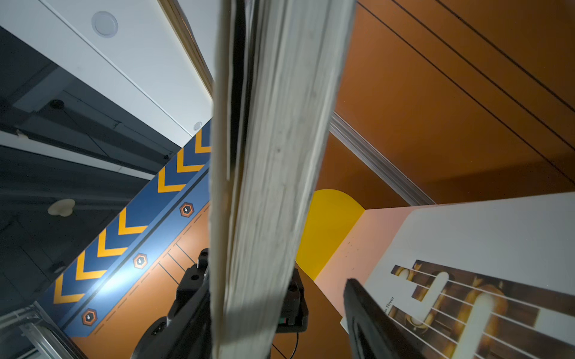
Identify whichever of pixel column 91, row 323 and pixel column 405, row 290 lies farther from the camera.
Pixel column 91, row 323
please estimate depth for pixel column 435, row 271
~7.2 inches
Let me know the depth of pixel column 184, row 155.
~26.5 inches
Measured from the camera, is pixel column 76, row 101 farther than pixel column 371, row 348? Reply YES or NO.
YES
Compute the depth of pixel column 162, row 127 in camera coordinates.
~85.9 inches
